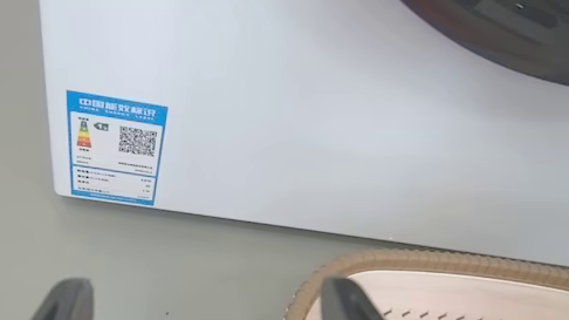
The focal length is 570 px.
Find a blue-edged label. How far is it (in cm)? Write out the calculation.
Pixel: (116, 126)
Opposite edges: (69, 143), (160, 156)
Span in pixels = sqrt((160 - 69)**2 + (156 - 143)**2) = 92 px
Real span ~ 6.4 cm
Depth = focal length * real span / span in pixels = 570 * 6.4 / 92 = 39.7 cm
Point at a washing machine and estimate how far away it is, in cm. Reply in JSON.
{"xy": [532, 32], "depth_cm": 27.5}
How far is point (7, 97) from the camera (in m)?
0.537
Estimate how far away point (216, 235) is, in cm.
47.9
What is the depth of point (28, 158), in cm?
49.8
